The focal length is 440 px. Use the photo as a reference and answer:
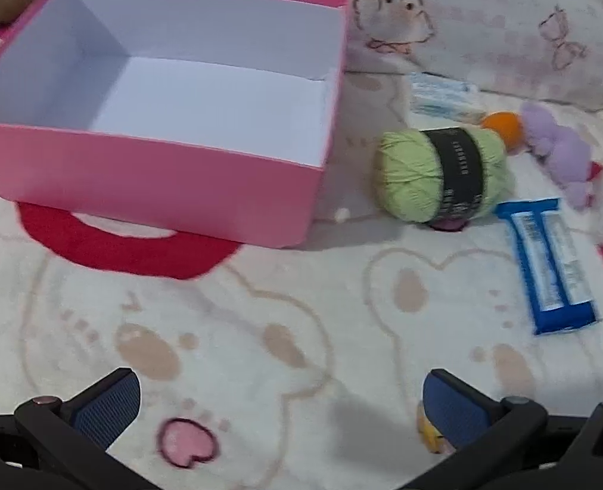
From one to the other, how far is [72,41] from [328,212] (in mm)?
329

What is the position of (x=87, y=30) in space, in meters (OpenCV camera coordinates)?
(-0.226, -0.236, 0.400)

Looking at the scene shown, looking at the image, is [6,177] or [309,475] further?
[6,177]

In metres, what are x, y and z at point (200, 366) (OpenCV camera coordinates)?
(-0.069, 0.083, 0.292)

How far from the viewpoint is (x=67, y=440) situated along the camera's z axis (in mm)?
71

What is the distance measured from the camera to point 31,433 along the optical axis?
7.1cm

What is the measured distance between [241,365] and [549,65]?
0.46 m

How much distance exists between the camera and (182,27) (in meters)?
0.40

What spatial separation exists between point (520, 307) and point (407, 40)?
289mm

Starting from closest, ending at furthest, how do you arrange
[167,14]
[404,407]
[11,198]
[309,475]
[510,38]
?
[309,475], [404,407], [11,198], [167,14], [510,38]

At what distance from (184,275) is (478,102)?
34.2 centimetres

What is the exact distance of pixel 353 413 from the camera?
28.8 cm

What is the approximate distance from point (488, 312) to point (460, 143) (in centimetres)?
13.6

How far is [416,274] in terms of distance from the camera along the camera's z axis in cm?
34.8

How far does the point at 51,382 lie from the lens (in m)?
0.27

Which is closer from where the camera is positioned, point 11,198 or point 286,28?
point 11,198

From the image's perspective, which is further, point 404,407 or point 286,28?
point 286,28

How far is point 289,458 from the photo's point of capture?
0.27m

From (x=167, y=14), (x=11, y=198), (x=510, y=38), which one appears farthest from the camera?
(x=510, y=38)

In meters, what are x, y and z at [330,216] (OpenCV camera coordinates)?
(0.024, -0.024, 0.368)

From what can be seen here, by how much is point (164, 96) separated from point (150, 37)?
0.240 feet

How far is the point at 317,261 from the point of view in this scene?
0.35 m

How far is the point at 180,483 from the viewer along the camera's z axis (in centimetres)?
24.9
